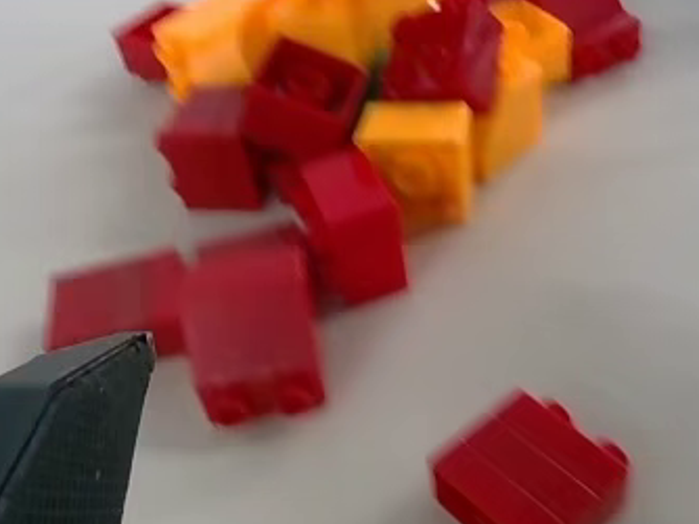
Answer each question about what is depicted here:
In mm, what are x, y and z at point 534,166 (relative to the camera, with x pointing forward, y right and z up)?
(273, 61, 31)

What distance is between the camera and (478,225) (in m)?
0.26

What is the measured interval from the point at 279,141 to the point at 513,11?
10.0 centimetres

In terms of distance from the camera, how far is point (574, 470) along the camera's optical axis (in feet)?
0.54

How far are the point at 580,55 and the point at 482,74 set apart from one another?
64 mm

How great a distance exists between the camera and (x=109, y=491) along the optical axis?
8.7cm

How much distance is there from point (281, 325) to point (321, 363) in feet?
0.07

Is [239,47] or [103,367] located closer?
[103,367]

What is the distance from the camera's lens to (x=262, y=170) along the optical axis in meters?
0.26

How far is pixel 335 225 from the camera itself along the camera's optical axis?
0.722ft

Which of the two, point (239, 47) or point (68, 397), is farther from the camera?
point (239, 47)

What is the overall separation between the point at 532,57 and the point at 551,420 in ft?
0.49

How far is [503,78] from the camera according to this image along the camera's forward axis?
260 mm

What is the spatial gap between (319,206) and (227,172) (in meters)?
0.05

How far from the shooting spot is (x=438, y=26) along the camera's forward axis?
0.25 metres

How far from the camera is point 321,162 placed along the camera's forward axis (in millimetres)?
243

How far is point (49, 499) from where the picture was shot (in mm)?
71

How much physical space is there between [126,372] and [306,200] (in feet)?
0.48

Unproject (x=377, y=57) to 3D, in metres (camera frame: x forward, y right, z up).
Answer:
(0.275, 0.009, 0.067)

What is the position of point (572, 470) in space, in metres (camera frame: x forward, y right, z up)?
(0.166, 0.046, -0.043)
